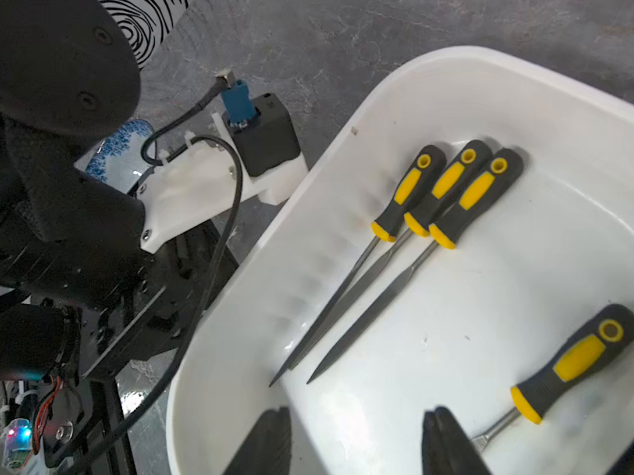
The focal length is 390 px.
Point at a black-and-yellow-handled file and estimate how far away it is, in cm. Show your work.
Location: (608, 333)
Edges: (520, 412), (632, 312)
Apparent size = sqrt((632 - 520)^2 + (412 - 312)^2) = 150 px
Real size ≈ 6.2 cm
Distance = focal length * real size / apparent size = 390 * 6.2 / 150 = 16.1 cm
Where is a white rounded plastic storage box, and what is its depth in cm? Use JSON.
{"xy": [619, 222], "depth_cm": 18.3}
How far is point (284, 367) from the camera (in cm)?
24.6
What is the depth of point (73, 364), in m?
0.355
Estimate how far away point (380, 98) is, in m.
0.204
